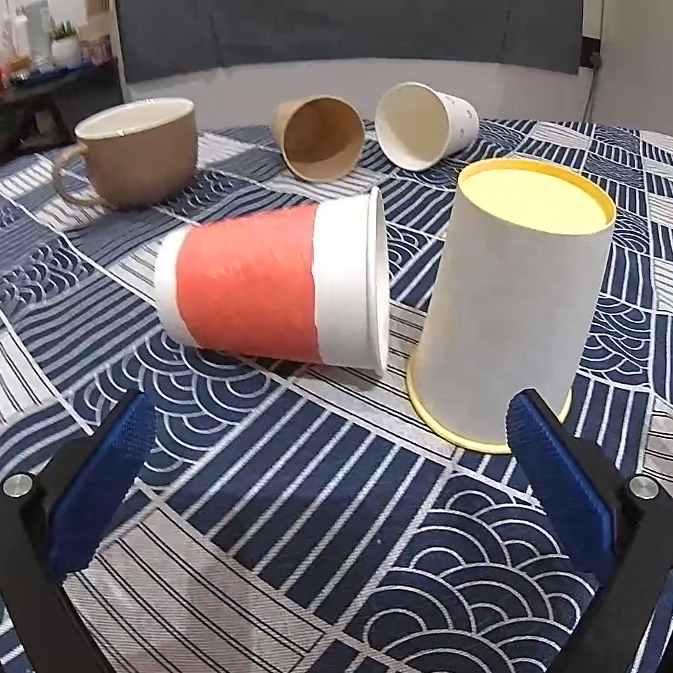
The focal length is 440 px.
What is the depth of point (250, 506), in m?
0.135
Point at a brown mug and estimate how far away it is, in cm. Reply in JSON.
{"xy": [137, 155], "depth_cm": 28.7}
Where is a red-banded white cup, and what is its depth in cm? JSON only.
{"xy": [273, 284], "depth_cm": 15.4}
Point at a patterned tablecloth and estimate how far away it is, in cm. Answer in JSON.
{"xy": [259, 520], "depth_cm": 13.0}
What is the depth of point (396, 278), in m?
0.243
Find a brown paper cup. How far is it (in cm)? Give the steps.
Position in the image: (320, 137)
Opposite edges: (279, 147), (364, 131)
Apparent size = sqrt((364 - 279)^2 + (147 - 131)^2) = 86 px
True size ≈ 7.1 cm
Distance = focal length * true size / apparent size = 440 * 7.1 / 86 = 36.3 cm
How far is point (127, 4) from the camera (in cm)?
79.1
